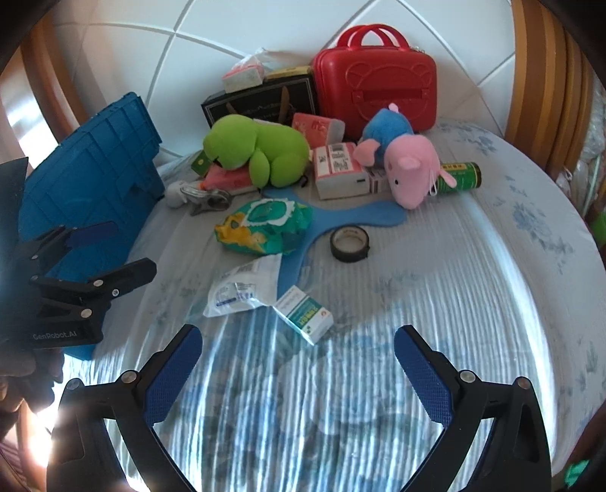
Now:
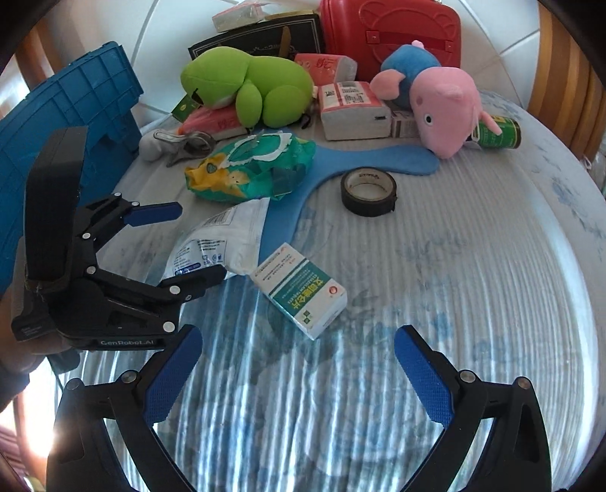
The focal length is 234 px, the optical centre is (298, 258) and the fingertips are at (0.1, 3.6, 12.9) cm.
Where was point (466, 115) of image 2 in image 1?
[425, 178]
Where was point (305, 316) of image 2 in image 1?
[307, 329]
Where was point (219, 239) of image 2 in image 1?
[250, 283]
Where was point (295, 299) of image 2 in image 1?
[301, 319]
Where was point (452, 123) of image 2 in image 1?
[413, 185]
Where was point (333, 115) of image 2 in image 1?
[325, 181]
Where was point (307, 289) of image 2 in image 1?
[308, 313]
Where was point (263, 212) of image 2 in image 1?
[278, 264]
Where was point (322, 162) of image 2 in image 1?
[317, 221]
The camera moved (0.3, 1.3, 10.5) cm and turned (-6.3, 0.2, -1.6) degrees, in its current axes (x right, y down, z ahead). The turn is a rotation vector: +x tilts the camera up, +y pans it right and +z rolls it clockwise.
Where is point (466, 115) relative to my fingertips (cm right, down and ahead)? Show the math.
Same point in image 1: (425, 178)
Lens distortion: too large to triangulate
Depth by eye: about 16.4 cm
Right of the camera: about 17.9 cm
Down from the camera: about -15.2 cm
From the fingertips = (right, down, depth) - fingertips = (17.9, -15.2, 16.4) - (0.1, 3.6, 12.9) = (17.8, -18.8, 3.5) cm
Between the fingers? no
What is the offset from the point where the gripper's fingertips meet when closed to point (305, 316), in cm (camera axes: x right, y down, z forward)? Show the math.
Same point in image 1: (307, 329)
Lens distortion: too large to triangulate
Depth by eye: about 14.0 cm
Right of the camera = (x - centre x) * depth / focal length = (305 - 298) * 14.0 / 234 = 0.4 cm
Down from the camera = (y - centre y) * depth / focal length = (316 - 258) * 14.0 / 234 = 3.5 cm
From the fingertips = (right, down, depth) - fingertips = (0.4, 3.5, 14.0) - (0.1, 3.6, 12.9) = (0.3, -0.1, 1.1) cm
Between the fingers? maybe
